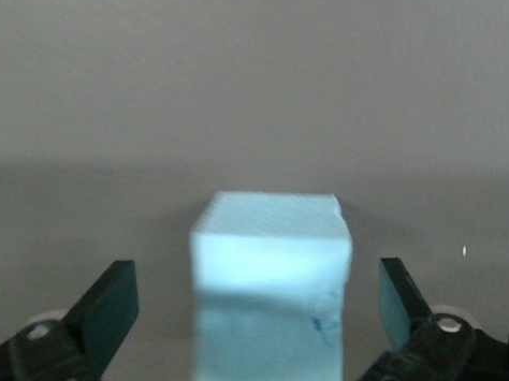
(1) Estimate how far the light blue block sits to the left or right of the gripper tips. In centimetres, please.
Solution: Right by 0.6 cm
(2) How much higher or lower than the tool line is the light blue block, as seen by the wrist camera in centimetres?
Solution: Up by 1.9 cm
